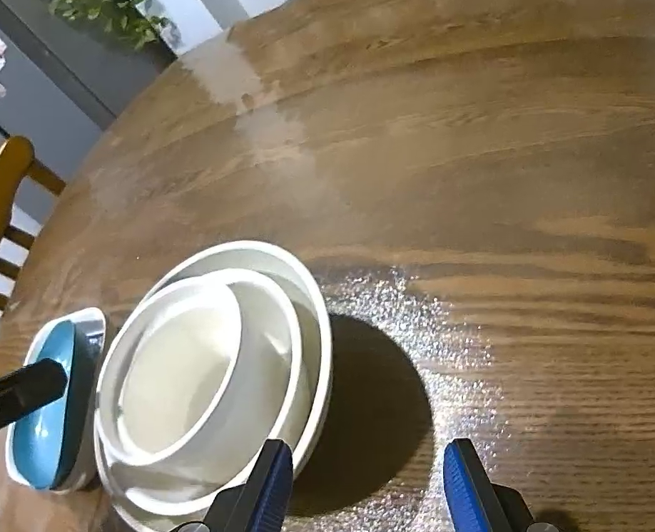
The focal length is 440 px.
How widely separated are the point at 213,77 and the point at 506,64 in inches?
15.74

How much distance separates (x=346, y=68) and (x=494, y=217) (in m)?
0.24

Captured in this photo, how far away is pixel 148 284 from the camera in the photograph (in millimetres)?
346

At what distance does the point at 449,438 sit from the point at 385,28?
40.3cm

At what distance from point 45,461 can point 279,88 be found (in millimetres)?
400

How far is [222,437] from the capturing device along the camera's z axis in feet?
0.48

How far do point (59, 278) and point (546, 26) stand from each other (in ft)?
1.87

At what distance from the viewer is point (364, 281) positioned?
241 mm

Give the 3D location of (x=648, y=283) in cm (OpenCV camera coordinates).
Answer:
(14.8, 0.2, 16.5)

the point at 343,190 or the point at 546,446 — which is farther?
the point at 343,190

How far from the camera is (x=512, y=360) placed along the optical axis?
0.586ft

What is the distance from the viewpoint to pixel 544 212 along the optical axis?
21.2 cm

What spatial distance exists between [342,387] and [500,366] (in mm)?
78

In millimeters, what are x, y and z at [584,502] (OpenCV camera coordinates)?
(100, 89, 131)

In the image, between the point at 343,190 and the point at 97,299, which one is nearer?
the point at 343,190

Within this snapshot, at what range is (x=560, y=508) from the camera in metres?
0.13

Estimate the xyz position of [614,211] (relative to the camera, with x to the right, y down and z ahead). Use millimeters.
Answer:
(147, -34, 192)

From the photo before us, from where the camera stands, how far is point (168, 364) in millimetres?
201

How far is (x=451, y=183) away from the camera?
252 mm

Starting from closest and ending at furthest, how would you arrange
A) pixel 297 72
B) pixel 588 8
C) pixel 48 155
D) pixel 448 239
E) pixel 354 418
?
1. pixel 354 418
2. pixel 448 239
3. pixel 588 8
4. pixel 297 72
5. pixel 48 155

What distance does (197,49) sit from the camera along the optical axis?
27.45 inches

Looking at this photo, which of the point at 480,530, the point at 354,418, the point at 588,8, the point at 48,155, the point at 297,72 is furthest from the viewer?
the point at 48,155

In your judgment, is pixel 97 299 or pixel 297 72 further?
pixel 297 72
